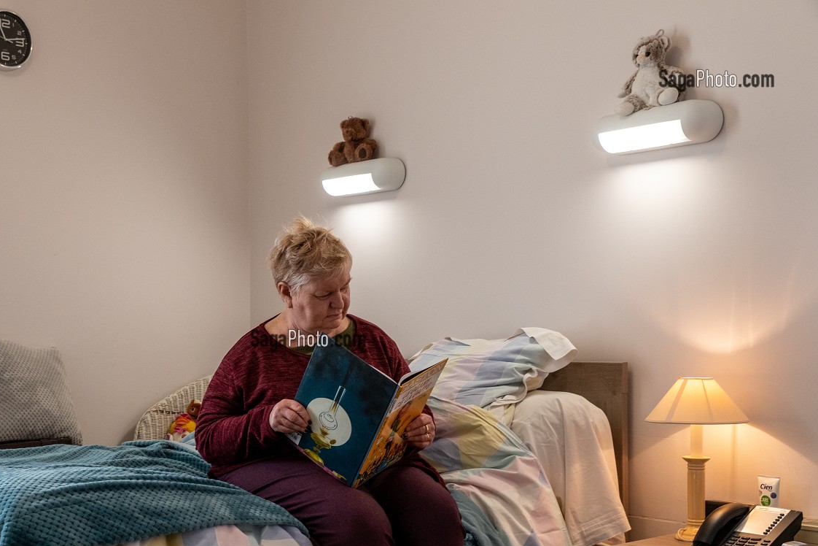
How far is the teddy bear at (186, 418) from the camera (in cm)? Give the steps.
Endpoints: (201, 402), (168, 440)
Actual span ≈ 19.8 cm
Apparent span = √((201 - 168)² + (440 - 402)²) = 50 px
Focal length ≈ 890 px
Distance = focal length · actual span / apparent span = 890 · 19.8 / 50 = 352.4 cm
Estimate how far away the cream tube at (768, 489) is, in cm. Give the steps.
Endpoints: (768, 476), (768, 506)
Actual span ≈ 7.5 cm
Apparent span = 506 - 476 = 30 px
Distance = focal length · actual span / apparent span = 890 · 7.5 / 30 = 222.5 cm
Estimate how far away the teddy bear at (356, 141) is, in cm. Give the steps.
Endpoints: (332, 148), (378, 147)
Actual span ≈ 17.6 cm
Apparent span = √((378 - 332)² + (148 - 147)²) = 46 px
Distance = focal length · actual span / apparent span = 890 · 17.6 / 46 = 340.5 cm
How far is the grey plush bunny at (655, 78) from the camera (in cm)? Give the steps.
Endpoints: (659, 30), (659, 105)
Actual span ≈ 21.2 cm
Apparent span = 105 - 30 = 75 px
Distance = focal length · actual span / apparent span = 890 · 21.2 / 75 = 251.6 cm
